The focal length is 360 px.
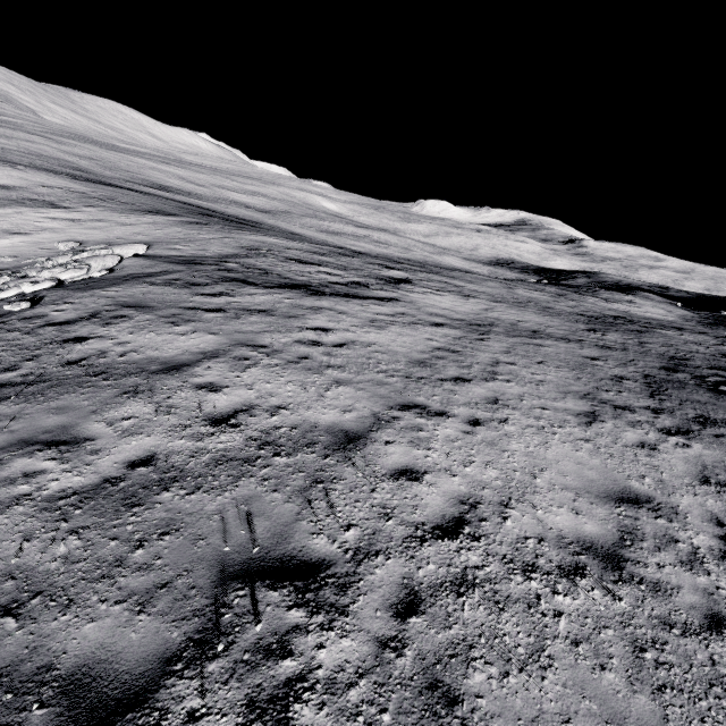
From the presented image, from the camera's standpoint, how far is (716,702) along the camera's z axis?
3.57 meters

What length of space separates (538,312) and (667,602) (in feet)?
56.1

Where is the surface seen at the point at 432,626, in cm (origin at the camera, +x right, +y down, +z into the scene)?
(72, 274, 377)

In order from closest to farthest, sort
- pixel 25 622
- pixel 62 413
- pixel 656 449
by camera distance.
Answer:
pixel 25 622 → pixel 62 413 → pixel 656 449

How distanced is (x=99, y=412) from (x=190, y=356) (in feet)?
7.49

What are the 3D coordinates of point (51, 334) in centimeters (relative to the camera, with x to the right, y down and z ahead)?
(-748, -69, 872)

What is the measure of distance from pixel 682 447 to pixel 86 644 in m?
10.7

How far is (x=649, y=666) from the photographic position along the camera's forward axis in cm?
379

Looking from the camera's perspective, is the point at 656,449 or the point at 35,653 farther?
the point at 656,449

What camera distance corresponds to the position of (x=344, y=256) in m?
22.5

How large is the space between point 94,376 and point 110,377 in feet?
1.18

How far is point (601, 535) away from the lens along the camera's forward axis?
529 cm

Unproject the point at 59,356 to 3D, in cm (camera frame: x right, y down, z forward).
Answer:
(-665, -14, 795)

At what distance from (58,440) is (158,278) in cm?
858

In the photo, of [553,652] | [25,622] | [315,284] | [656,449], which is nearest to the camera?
[25,622]

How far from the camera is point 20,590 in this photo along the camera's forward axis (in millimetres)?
3590

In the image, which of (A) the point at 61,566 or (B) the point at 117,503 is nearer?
(A) the point at 61,566

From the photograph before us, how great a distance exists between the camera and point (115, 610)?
137 inches

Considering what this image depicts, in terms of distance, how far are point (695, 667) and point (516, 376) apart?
6.91 m

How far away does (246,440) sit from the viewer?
19.6 ft

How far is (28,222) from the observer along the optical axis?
64.7 ft

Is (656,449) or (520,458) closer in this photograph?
(520,458)

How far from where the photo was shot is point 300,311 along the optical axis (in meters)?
11.6
